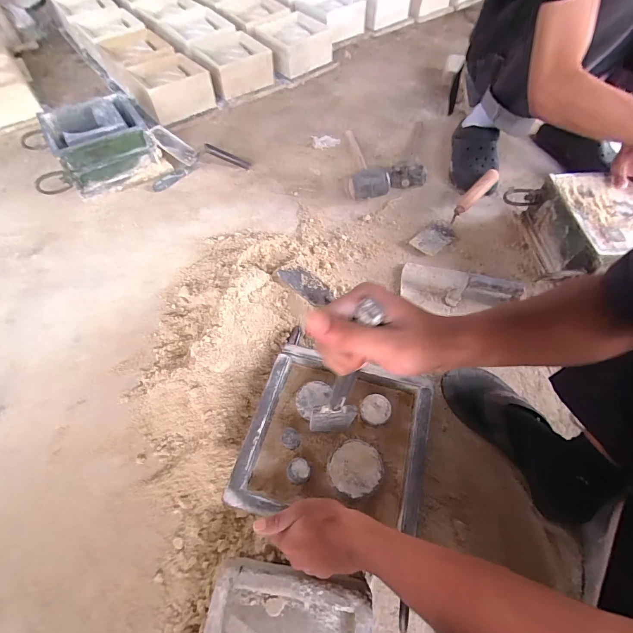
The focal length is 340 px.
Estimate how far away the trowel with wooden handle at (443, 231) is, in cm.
83.0
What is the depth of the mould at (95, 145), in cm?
90.6
